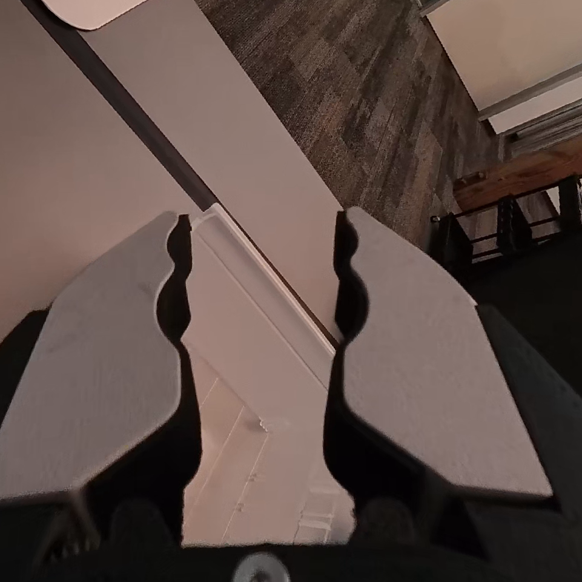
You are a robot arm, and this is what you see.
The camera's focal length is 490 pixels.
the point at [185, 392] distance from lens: 3.1 in
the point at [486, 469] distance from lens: 2.7 in
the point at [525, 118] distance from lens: 149.2 in
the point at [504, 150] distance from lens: 166.4 in
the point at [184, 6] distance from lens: 17.3 in
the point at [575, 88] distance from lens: 138.3 in
